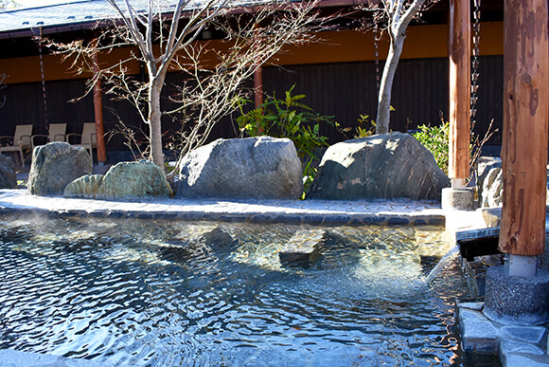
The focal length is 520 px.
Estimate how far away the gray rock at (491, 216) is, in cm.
398.0
